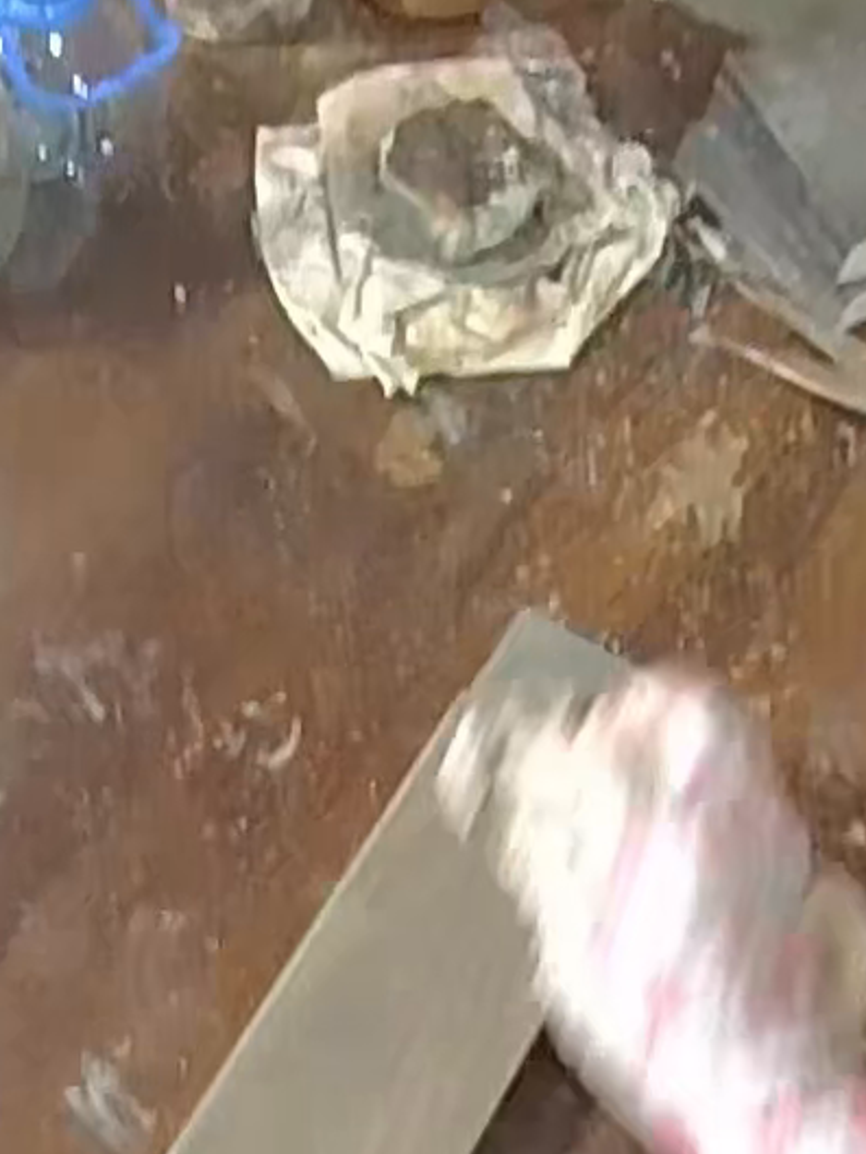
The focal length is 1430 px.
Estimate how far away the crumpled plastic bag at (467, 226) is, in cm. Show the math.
Edges: (306, 347), (643, 144)
Actual span ≈ 15.1 cm
Span in the image = √((643 − 306)² + (347 − 144)²) = 393 px
Depth = focal length × actual span ÷ span in the image = 1430 × 15.1 ÷ 393 = 54.9 cm
